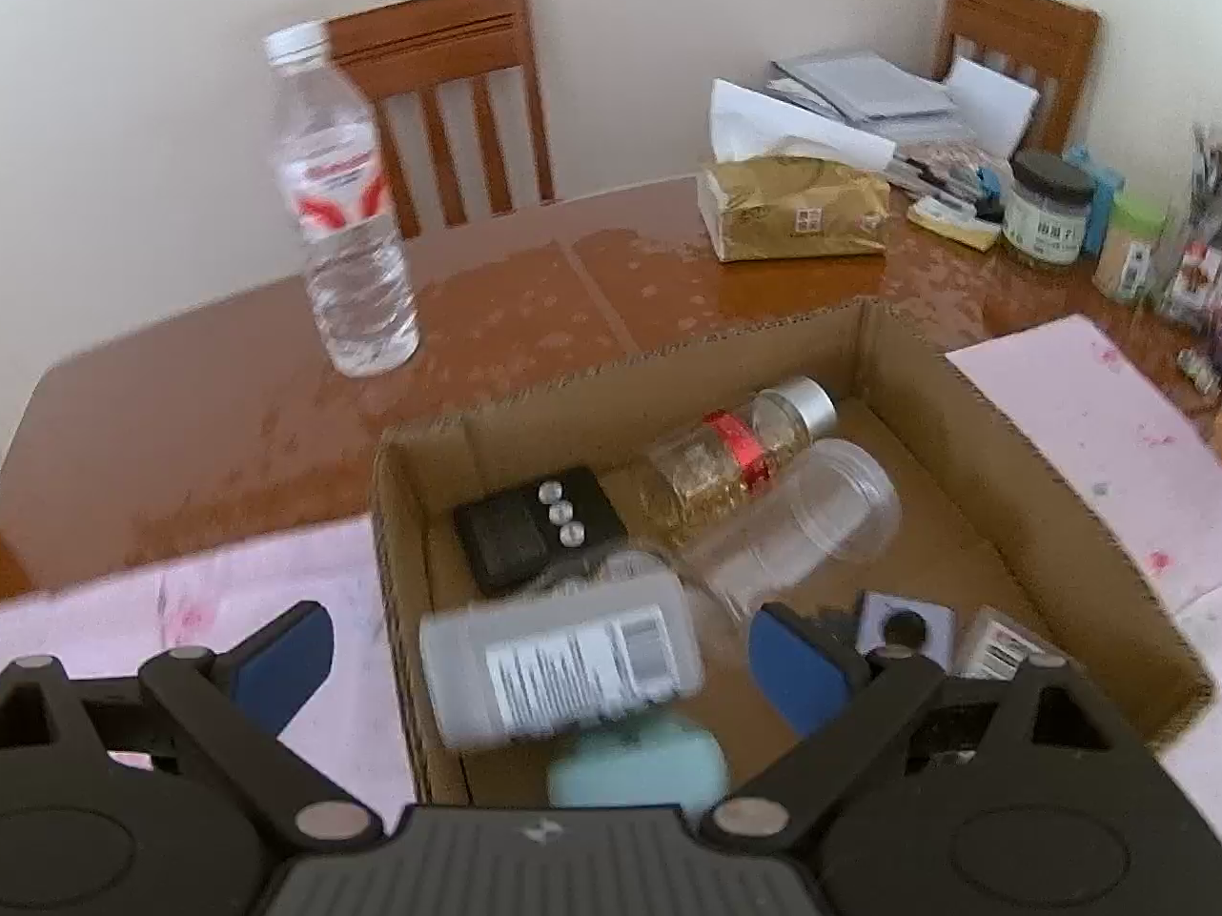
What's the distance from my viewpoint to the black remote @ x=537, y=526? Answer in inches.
roughly 12.1 inches
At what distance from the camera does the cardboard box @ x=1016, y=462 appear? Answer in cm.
roughly 24.0 centimetres
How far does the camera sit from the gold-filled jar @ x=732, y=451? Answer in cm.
roughly 27.9 centimetres
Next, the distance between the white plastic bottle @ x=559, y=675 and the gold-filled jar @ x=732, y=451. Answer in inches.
roughly 4.9 inches
